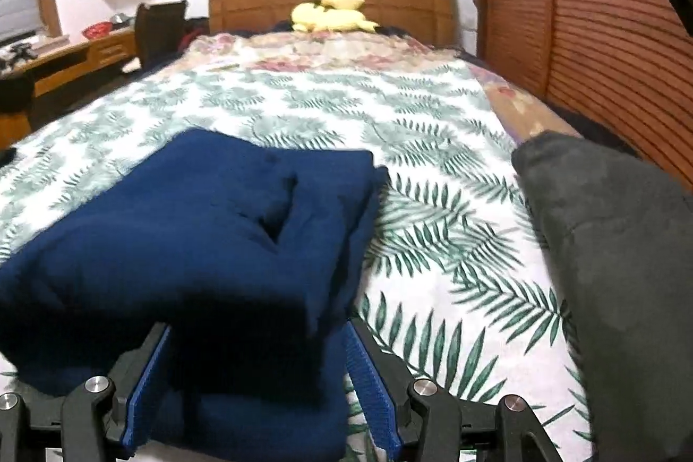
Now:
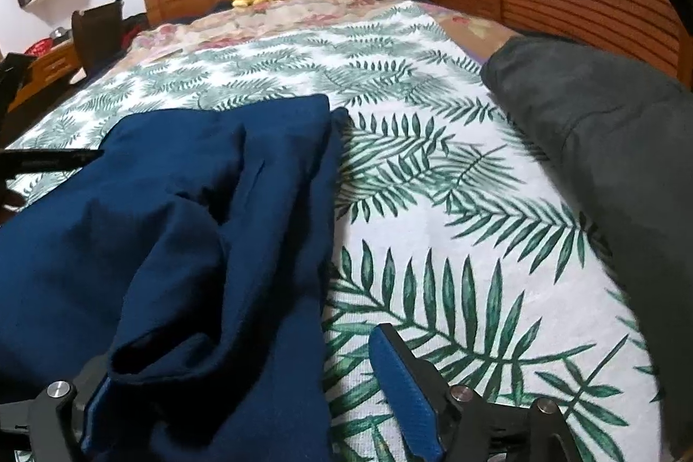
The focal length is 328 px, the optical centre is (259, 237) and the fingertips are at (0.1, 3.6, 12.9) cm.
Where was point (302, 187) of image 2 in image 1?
[344, 241]
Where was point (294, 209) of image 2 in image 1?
[337, 261]
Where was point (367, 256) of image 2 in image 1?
[382, 306]
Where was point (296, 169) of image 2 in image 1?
[341, 225]
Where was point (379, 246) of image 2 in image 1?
[393, 299]
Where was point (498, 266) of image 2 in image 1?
[482, 333]
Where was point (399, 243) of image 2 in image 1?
[409, 299]
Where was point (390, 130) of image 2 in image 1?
[421, 197]
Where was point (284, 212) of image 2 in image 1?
[330, 260]
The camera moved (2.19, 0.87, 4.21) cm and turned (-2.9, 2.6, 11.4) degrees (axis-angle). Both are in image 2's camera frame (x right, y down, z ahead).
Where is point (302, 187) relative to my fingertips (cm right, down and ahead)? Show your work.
Same point in image 1: (344, 241)
Lens distortion: small
Corrected for the turn = (344, 241) rotated by (2.9, -2.6, -11.4) degrees = (326, 209)
Parallax in x = 326 - 302 = 24 px
Pixels from centre = 326 - 259 = 67 px
Depth = (focal length × move right - pixels from centre × move ahead) / parallax = (328 × 2.19 - 67 × 4.21) / 24 = (718.32 - 282.07) / 24 = 436.25 / 24 = 18.2 cm
Right of the camera = (x - centre x) × depth / focal length = (302 - 259) × 18.2 / 328 = 2.4 cm
Down from the camera = (y - centre y) × depth / focal length = (187 - 237) × 18.2 / 328 = -2.8 cm
From the fingertips = (right, down, depth) - fingertips = (2.4, -2.8, 18.2) - (0.1, 3.6, 12.9) = (2.3, -6.4, 5.3) cm
If I closed now, would that point be between the fingertips? no
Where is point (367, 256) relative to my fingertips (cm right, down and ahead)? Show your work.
Same point in image 1: (382, 306)
Lens distortion: small
Corrected for the turn = (382, 306) rotated by (2.9, -2.6, -11.4) degrees = (374, 264)
Parallax in y = 264 - 256 = 8 px, too small to triangulate
Depth by eye ≈ 16.6 cm
Right of the camera ≈ 5.7 cm
Down from the camera ≈ 1.0 cm
From the fingertips = (right, down, depth) - fingertips = (5.7, 1.0, 16.6) - (0.1, 3.6, 12.9) = (5.6, -2.6, 3.7) cm
If I closed now, would that point be between the fingertips? no
